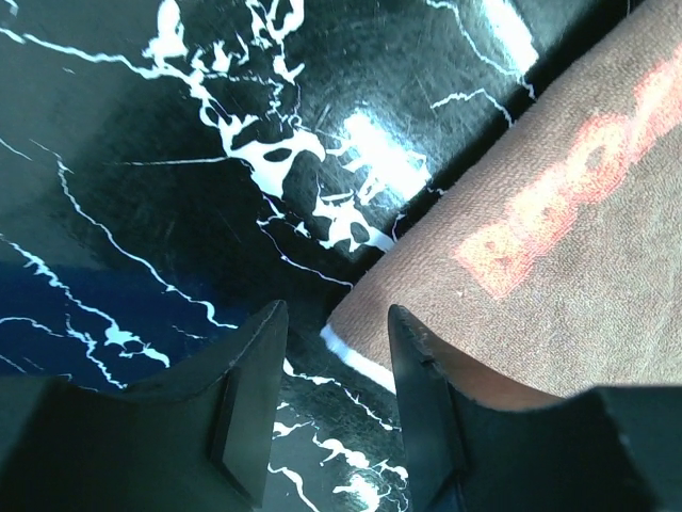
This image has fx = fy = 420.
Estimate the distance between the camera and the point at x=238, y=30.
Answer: About 13 cm
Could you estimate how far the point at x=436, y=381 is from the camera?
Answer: About 8 cm
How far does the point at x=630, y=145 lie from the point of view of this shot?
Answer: About 15 cm
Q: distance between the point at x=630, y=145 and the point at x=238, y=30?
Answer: About 14 cm
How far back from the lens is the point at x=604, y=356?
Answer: About 19 cm
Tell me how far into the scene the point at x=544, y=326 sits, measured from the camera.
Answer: About 18 cm
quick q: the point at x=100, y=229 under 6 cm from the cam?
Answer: Nope
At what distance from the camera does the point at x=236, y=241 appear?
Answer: About 16 cm
